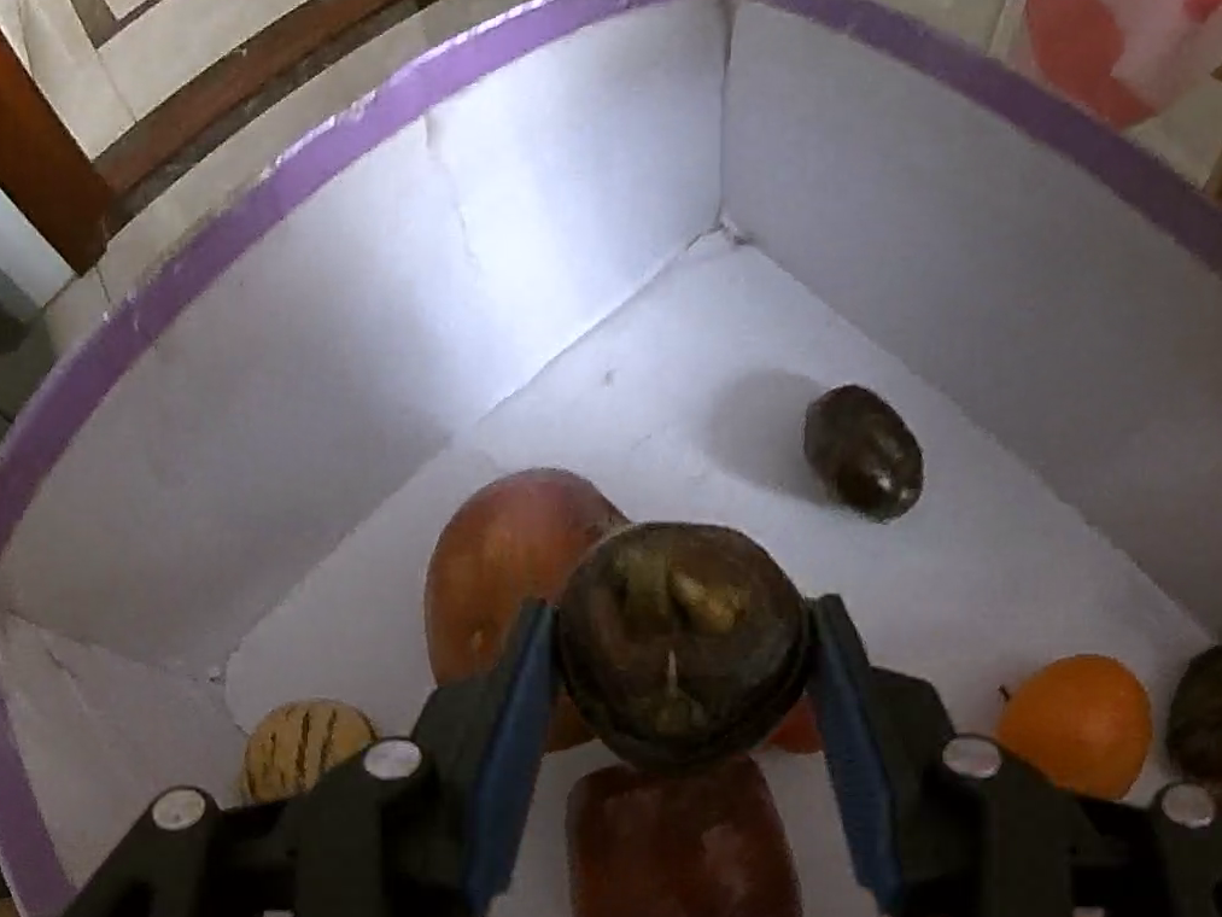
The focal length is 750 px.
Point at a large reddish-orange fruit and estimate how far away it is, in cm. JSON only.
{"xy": [509, 560], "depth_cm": 15.1}
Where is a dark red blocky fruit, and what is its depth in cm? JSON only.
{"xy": [684, 886], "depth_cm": 13.5}
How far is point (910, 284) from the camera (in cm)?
21.2
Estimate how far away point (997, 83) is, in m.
0.144
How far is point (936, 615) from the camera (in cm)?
20.5
